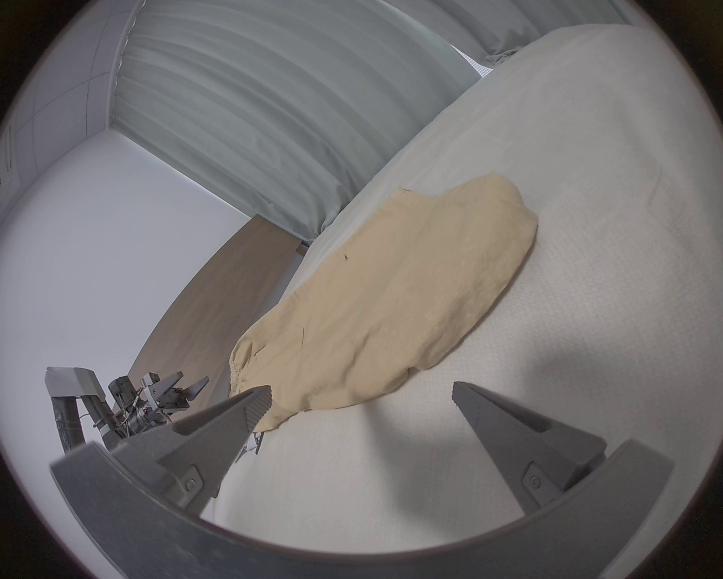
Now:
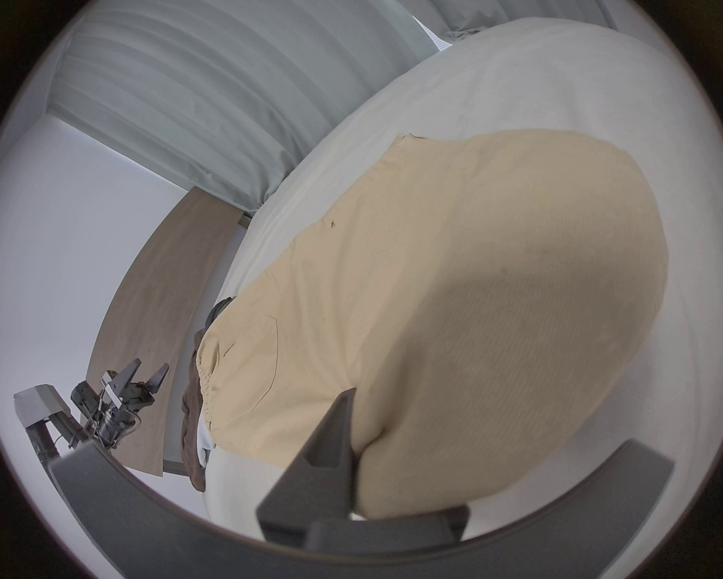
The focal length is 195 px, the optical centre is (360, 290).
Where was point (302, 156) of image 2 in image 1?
[357, 190]
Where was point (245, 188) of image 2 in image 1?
[304, 218]
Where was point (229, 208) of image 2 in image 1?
[288, 236]
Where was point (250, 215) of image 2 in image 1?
[307, 244]
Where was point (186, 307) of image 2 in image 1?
[238, 323]
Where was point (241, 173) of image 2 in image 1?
[300, 205]
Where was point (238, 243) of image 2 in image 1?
[294, 269]
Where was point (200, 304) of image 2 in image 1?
[252, 323]
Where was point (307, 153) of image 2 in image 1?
[361, 187]
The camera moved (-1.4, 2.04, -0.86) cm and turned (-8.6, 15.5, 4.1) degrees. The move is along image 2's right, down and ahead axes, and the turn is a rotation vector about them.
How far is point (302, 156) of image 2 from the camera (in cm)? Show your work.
Match in image 1: (357, 190)
Lens distortion: too large to triangulate
Estimated depth ≈ 93.1 cm
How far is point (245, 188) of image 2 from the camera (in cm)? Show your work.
Match in image 1: (304, 218)
Lens distortion: too large to triangulate
Estimated depth ≈ 103.3 cm
